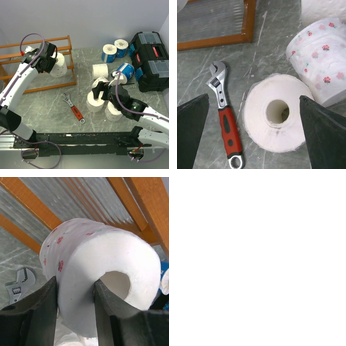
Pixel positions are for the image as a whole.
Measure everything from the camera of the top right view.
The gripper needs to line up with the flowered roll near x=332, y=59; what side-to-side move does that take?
11.0cm right.
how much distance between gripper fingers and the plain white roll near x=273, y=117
12.4cm.
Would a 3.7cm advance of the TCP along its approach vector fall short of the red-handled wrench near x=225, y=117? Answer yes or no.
Yes.
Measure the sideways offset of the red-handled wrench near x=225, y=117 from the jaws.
7.0cm left.
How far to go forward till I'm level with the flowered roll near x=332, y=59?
9.2cm.
